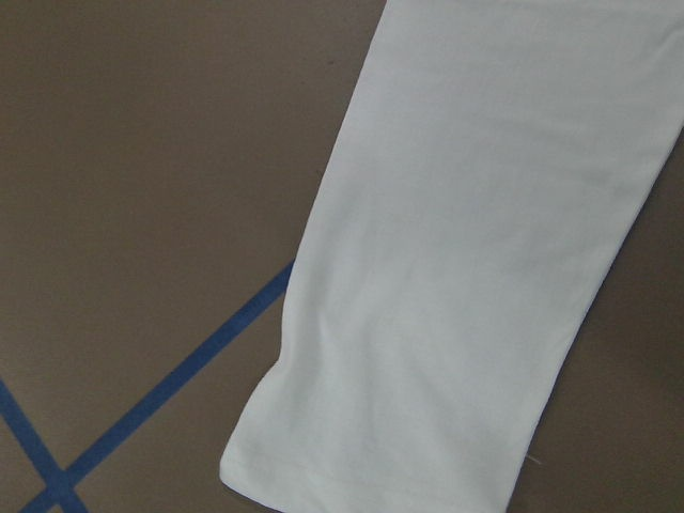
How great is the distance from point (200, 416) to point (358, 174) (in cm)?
14.8

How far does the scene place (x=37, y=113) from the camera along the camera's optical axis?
0.992 feet

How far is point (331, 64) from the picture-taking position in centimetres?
28.9

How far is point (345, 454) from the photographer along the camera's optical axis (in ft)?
0.76

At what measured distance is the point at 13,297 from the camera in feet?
0.89

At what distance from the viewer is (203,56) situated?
0.30 meters

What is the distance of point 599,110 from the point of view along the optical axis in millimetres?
264

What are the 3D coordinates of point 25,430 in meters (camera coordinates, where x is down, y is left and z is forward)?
(0.087, 0.162, 0.252)

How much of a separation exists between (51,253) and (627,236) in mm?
305

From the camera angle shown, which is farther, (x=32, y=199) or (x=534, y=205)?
(x=32, y=199)

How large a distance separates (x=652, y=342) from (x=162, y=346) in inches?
9.39

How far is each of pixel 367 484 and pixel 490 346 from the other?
0.09m

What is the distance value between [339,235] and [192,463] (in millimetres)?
133

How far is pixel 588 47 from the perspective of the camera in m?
0.27

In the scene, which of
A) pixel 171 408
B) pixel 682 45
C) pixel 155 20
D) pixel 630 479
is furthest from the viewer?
pixel 155 20

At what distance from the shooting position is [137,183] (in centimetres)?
28.3

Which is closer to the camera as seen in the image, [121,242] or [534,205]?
[534,205]

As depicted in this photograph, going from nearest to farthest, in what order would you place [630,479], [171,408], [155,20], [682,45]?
[630,479], [171,408], [682,45], [155,20]

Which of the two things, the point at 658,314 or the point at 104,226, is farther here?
the point at 104,226

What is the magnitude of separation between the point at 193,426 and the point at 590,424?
0.19 meters

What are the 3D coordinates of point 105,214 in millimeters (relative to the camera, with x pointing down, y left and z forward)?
(-25, 134, 280)

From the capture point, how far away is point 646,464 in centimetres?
21.8

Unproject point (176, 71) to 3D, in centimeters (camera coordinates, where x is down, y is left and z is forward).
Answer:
(-11.4, 10.0, 30.0)
